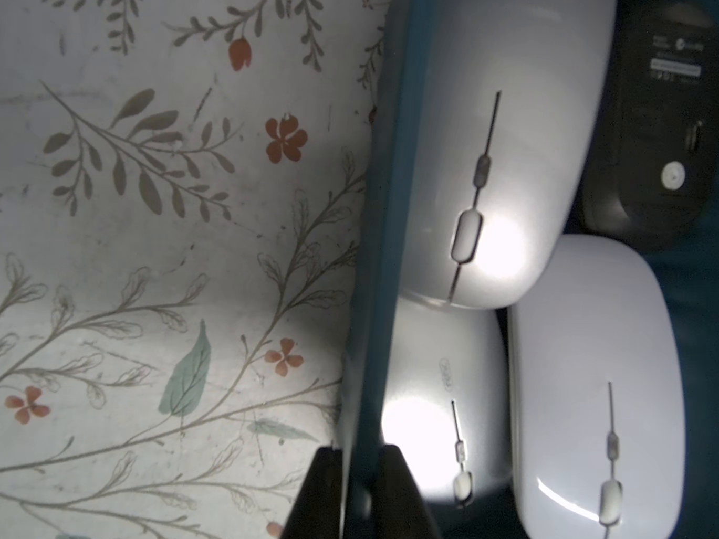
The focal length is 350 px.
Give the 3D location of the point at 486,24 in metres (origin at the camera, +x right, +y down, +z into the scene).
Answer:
(0.033, -0.061, 0.093)

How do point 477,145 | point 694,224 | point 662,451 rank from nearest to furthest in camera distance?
1. point 477,145
2. point 662,451
3. point 694,224

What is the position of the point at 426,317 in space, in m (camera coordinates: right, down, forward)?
(0.024, 0.016, 0.130)

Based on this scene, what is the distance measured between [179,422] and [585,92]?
0.548ft

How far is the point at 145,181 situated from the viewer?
12.1cm

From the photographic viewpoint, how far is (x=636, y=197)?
0.138 metres

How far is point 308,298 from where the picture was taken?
0.141 meters

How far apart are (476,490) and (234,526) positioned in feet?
0.319

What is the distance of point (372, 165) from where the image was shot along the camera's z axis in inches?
5.21

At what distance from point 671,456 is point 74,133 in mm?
224

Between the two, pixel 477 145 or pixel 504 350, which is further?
pixel 504 350

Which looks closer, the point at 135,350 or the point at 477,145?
the point at 477,145

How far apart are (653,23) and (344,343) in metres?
0.163

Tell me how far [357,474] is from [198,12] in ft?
0.468

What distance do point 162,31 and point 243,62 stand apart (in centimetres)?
2.7

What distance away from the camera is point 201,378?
0.437 feet

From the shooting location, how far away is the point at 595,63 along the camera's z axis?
0.096m

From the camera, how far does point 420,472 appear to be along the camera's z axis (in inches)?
5.25

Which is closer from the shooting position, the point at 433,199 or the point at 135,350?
the point at 433,199

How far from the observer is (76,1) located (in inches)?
4.32

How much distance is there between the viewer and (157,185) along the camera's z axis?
12.2 centimetres

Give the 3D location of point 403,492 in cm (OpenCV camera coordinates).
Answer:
(0.9, 4.4, 7.6)

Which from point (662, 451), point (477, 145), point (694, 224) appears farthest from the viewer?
point (694, 224)
